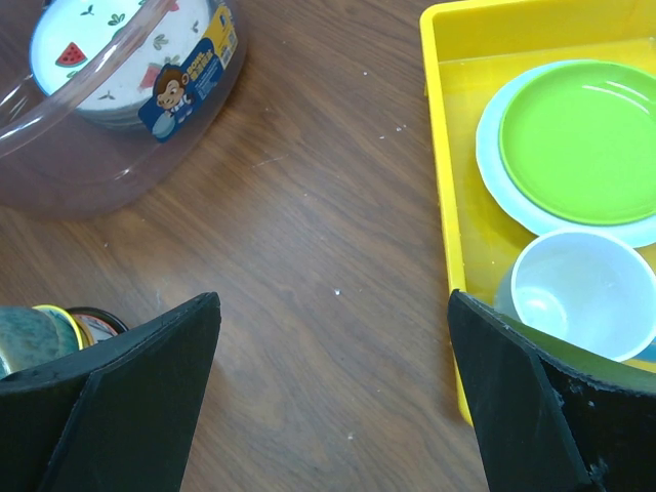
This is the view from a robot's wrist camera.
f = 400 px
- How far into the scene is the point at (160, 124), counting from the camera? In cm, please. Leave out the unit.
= 37.2
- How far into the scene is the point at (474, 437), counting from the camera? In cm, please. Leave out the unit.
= 31.5
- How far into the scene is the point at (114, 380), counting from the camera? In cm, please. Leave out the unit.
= 7.9
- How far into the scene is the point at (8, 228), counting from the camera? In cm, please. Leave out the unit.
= 44.8
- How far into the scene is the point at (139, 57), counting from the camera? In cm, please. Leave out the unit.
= 39.8
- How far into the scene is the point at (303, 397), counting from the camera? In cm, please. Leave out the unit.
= 34.4
